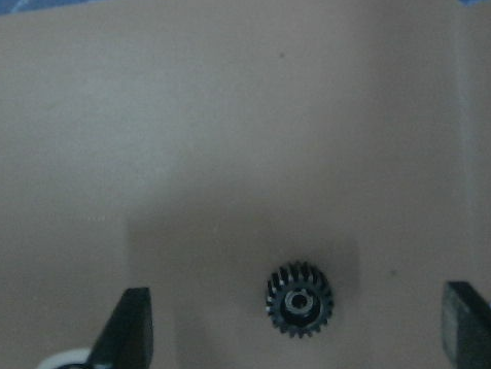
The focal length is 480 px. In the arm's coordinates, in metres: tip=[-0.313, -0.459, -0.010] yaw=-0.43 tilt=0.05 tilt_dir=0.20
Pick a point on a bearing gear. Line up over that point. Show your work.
Bearing gear: at (300, 298)
Where the gripper would land: (293, 295)
Offset right in the image ≈ 0.002 m
Offset up in the image ≈ 0.001 m
Image right, in the arm's axes = (cos(yaw), sin(yaw)) = (cos(-0.43), sin(-0.43)) = (0.909, -0.417)
Image up, in the arm's axes = (-sin(yaw), cos(yaw)) = (0.417, 0.909)
Move = offset right × image right + offset up × image up = 0.002 × (0.909, -0.417) + 0.001 × (0.417, 0.909) = (0.002, 0.000) m
Goal = tip + move = (-0.313, -0.459) + (0.002, 0.000) = (-0.311, -0.459) m
Distance to move = √(0.002² + 0.000²) = 0.002 m
Lined up before moving (within 0.02 m)? 0.002 < 0.02, so yes
